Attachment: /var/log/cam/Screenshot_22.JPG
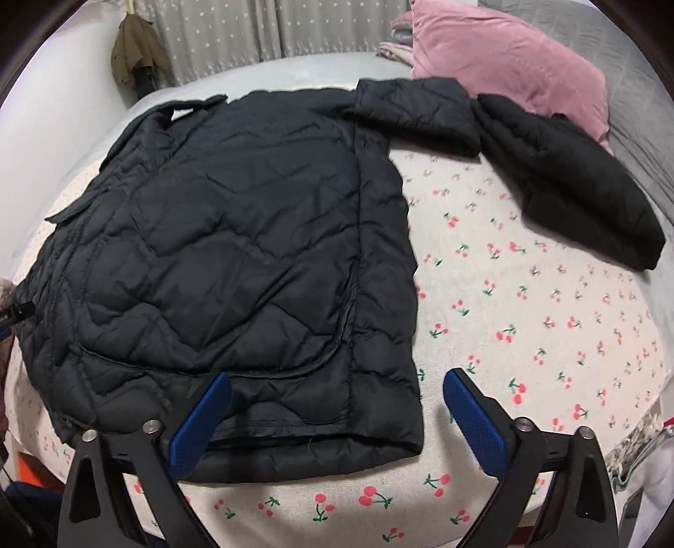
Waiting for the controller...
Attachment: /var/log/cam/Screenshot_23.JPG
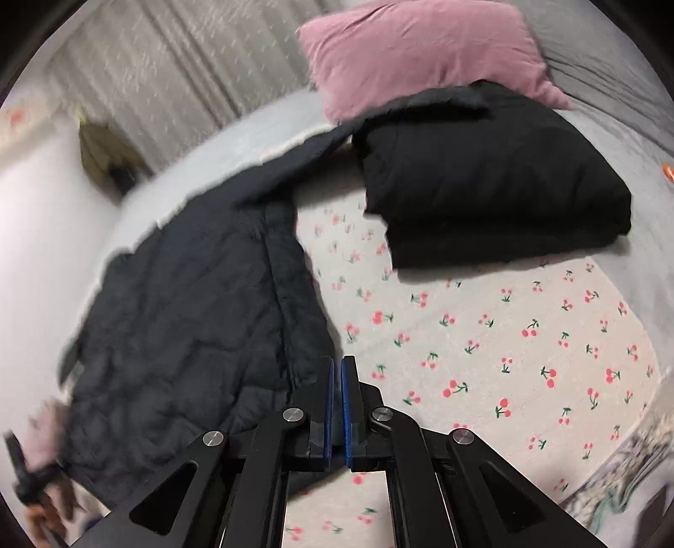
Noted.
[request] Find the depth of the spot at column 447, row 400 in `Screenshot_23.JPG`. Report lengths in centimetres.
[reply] approximately 15.0 centimeters
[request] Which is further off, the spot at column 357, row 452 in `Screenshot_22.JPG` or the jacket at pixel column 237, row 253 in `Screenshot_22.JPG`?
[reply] the jacket at pixel column 237, row 253 in `Screenshot_22.JPG`
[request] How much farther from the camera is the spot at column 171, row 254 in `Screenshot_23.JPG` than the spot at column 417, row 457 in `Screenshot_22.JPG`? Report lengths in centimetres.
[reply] 27.3 centimeters
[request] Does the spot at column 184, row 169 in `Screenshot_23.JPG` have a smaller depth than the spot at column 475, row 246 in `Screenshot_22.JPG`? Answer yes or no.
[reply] no
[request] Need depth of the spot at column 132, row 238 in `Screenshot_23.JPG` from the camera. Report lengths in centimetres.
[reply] approximately 68.6 centimeters
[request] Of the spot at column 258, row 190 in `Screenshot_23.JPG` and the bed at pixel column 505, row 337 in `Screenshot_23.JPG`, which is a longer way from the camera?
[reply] the spot at column 258, row 190 in `Screenshot_23.JPG`
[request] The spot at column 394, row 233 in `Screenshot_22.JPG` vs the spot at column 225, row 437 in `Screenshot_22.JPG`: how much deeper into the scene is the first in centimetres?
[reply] approximately 5.4 centimeters
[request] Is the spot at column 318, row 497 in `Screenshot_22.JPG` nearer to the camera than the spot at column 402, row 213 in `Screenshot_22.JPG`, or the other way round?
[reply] the spot at column 318, row 497 in `Screenshot_22.JPG`
